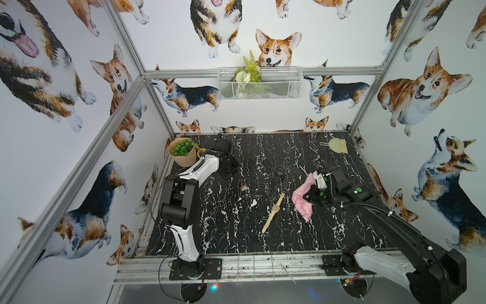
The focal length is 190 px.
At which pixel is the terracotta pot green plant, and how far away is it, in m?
(182, 150), 0.968 m
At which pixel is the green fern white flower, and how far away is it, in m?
(250, 73), 0.834 m
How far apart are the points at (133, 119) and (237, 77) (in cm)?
51.7
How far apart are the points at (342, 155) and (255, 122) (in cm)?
57.1
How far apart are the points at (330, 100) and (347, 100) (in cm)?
10.1
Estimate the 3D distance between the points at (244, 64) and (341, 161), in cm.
75.3
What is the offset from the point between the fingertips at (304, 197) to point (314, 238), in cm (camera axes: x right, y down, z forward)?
5.2, 18.5, 2.9
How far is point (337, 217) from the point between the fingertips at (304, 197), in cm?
22.3
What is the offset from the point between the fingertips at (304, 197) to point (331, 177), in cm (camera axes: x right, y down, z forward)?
3.7, -11.3, -19.0
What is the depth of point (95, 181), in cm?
64.5
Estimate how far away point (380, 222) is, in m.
0.49
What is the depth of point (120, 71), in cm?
80.1
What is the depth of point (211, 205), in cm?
92.9
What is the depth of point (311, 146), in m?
1.18
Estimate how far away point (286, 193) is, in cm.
96.7
